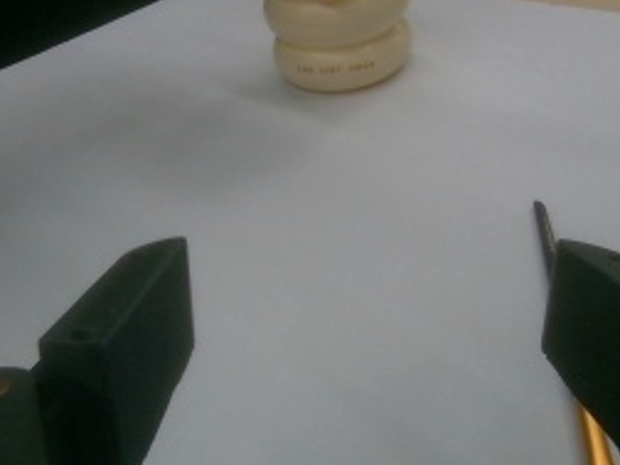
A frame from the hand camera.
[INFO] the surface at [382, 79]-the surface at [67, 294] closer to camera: The surface at [67, 294].
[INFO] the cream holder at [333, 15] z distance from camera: 33.8 centimeters.
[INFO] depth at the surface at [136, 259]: 8.8 centimeters.
